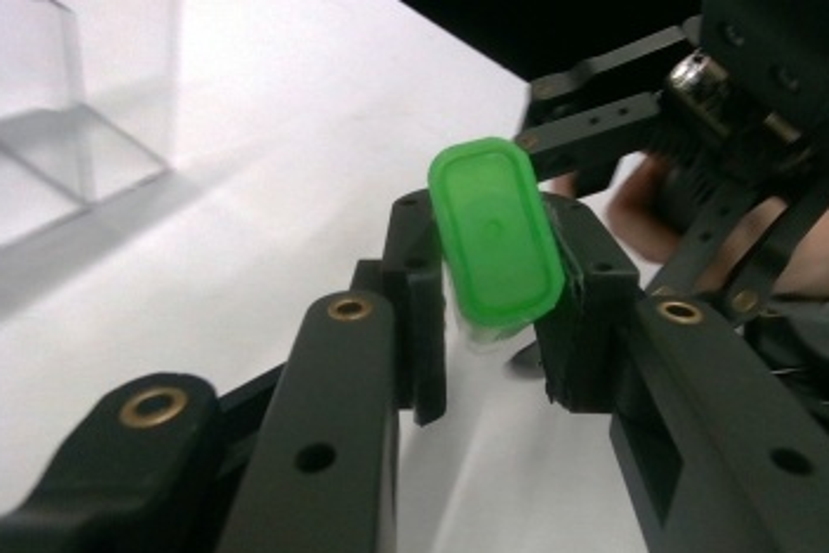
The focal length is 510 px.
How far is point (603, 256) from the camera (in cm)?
8.9
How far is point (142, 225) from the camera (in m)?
0.206
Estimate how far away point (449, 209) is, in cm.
8.8
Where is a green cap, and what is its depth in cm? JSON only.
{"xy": [494, 232], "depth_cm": 8.7}
